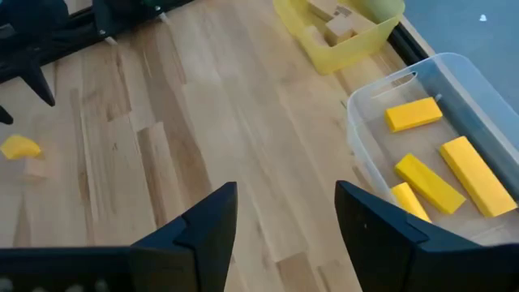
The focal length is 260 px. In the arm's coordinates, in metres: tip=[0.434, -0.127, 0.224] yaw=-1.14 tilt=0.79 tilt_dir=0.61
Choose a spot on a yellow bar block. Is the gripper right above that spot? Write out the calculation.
Yellow bar block: at (495, 202)
Spot straight below the gripper: (305, 236)
Error right in the image ≈ 0.204 m
Error up in the image ≈ 0.032 m
Image right, in the arm's axes = (cos(yaw), sin(yaw)) = (cos(-1.14), sin(-1.14)) = (0.418, -0.909)
Image up, in the arm's axes = (-sin(yaw), cos(yaw)) = (0.909, 0.418)
Move = error right * image right + error up * image up = 0.204 * (0.418, -0.909) + 0.032 * (0.909, 0.418) = (0.114, -0.172) m
New position = tip + move = (0.434, -0.127) + (0.114, -0.172) = (0.548, -0.299) m
Distance to move = sqrt(0.114^2 + (-0.172)^2) = 0.206 m
Lined up (within 0.02 m)? 0.206 >= 0.02, so no
